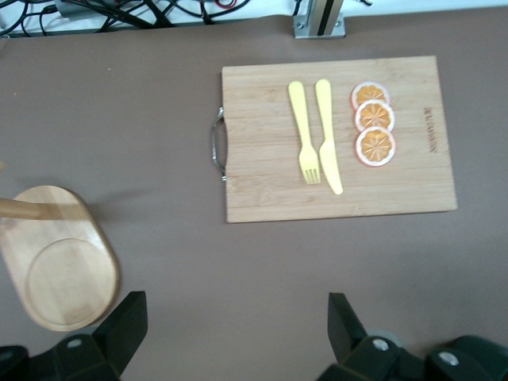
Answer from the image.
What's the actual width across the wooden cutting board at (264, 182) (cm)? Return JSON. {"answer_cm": 32.2}
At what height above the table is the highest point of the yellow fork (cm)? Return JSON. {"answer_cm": 2.5}
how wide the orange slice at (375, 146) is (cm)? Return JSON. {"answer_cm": 5.7}
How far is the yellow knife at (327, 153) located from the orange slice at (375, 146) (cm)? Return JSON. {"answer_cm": 7.0}
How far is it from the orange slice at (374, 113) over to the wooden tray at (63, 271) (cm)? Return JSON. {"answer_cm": 50.4}
